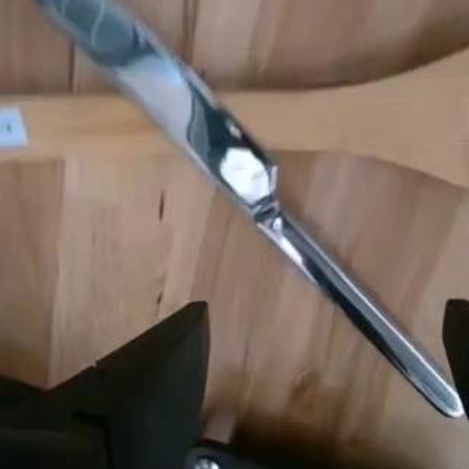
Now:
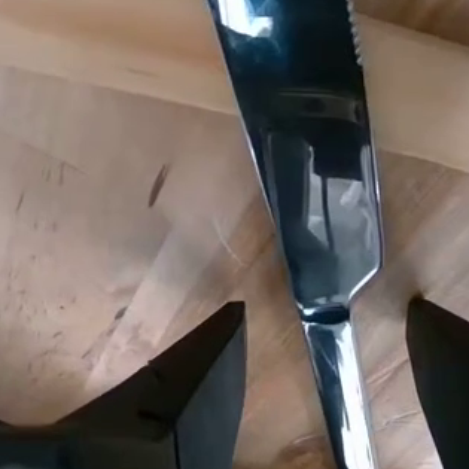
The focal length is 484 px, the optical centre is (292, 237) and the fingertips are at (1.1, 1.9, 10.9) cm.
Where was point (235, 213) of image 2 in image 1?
[207, 209]
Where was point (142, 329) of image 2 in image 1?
[175, 305]
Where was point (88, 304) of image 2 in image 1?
[140, 296]
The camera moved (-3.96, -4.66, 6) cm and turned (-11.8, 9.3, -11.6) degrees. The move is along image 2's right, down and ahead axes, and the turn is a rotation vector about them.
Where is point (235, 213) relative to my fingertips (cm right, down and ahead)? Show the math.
Same point in image 1: (207, 209)
Lens distortion: small
With the camera's turn undone = (207, 209) rotated by (11.8, -9.3, 11.6) degrees = (137, 77)
Parallax in y = 77 - 213 = -136 px
Pixels from centre = 77 - 237 = -160 px
Depth = (focal length × move down - pixels from centre × move ahead) / parallax = (484 × (-4.66) - (-160) × 6) / (-136) = (-2255.44 - (-960)) / (-136) = -1295.44 / (-136) = 9.5 cm
Right of the camera = (x - centre x) × depth / focal length = (235 - 292) × 9.5 / 484 = -1.1 cm
Down from the camera = (y - centre y) × depth / focal length = (213 - 237) × 9.5 / 484 = -0.5 cm
From the fingertips = (right, down, depth) - fingertips = (-1.1, -0.5, 9.5) - (1.1, 1.9, 10.9) = (-2.2, -2.4, -1.4) cm
Is that point where the fingertips would close? no
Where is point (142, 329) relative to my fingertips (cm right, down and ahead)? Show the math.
Same point in image 1: (175, 305)
Lens distortion: small
With the camera's turn undone = (175, 305) rotated by (11.8, -9.3, 11.6) degrees = (87, 172)
Parallax in y = 172 - 329 = -157 px
Pixels from centre = 172 - 237 = -65 px
Depth = (focal length × move down - pixels from centre × move ahead) / parallax = (484 × (-4.66) - (-65) × 6) / (-157) = (-2255.44 - (-390)) / (-157) = -1865.44 / (-157) = 11.9 cm
Right of the camera = (x - centre x) × depth / focal length = (142 - 292) × 11.9 / 484 = -3.7 cm
Down from the camera = (y - centre y) × depth / focal length = (329 - 237) × 11.9 / 484 = 2.3 cm
From the fingertips = (right, down, depth) - fingertips = (-3.7, 2.3, 11.9) - (1.1, 1.9, 10.9) = (-4.8, 0.4, 1.0) cm
Is that point where the fingertips would close? maybe
